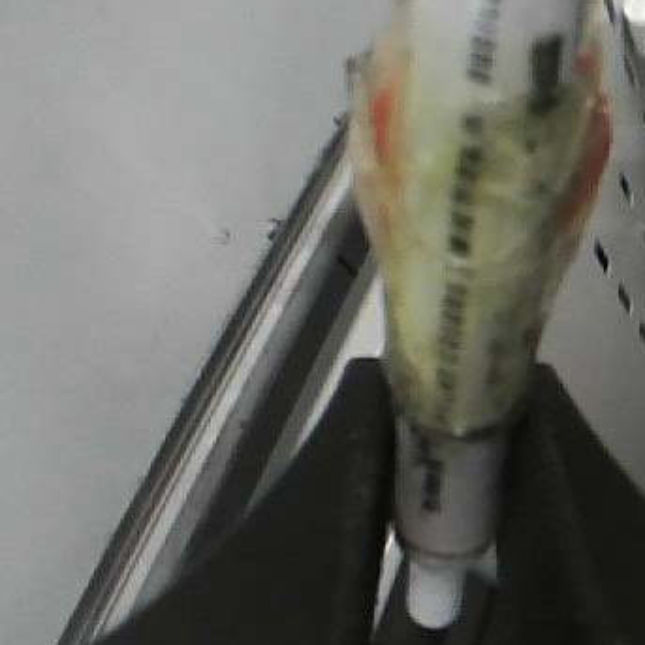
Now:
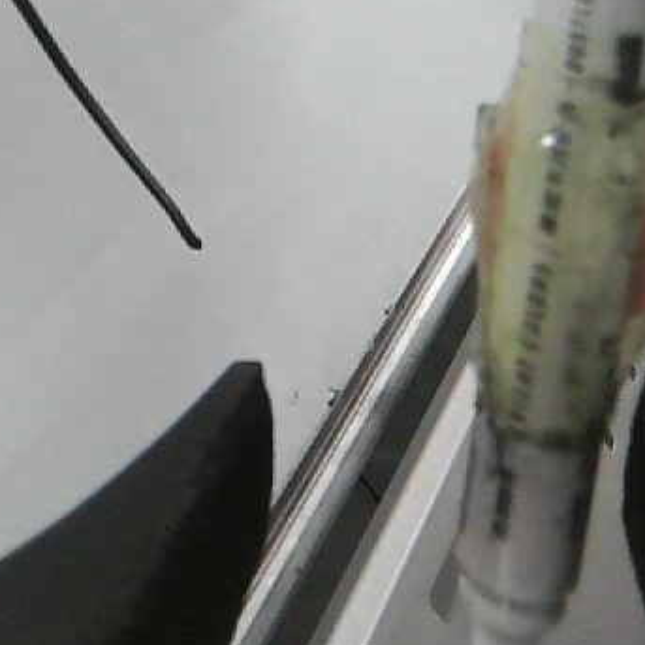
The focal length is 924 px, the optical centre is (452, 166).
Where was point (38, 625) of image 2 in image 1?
on the gripper
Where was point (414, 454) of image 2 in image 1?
[372, 274]
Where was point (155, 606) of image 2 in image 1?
on the gripper
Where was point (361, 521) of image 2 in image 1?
[313, 354]
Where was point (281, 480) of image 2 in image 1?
[216, 330]
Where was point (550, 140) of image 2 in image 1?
moved
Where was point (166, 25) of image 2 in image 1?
out of view
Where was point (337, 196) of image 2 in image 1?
out of view
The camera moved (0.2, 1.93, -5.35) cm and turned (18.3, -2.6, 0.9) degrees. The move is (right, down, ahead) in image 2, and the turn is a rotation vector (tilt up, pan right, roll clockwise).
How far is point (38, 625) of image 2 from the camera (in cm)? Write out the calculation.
Match in image 1: it moves with the camera, so can't triangulate
Estimated depth ≈ 6.2 cm
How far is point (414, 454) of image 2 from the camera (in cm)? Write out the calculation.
Match in image 1: (372, 274)
Lens distortion: small
With the camera's turn undone = (372, 274) rotated by (-18.3, 2.6, -0.9) degrees = (413, 596)
Disparity in y = 596 - 454 = 142 px
Pixels from centre = 596 - 166 = 430 px
Depth = (focal length * move down - pixels from centre * move ahead) / disparity = (924 * 1.93 - 430 * (-5.35)) / 142 = (1783.32 - (-2300.5)) / 142 = 4083.82 / 142 = 28.8 cm
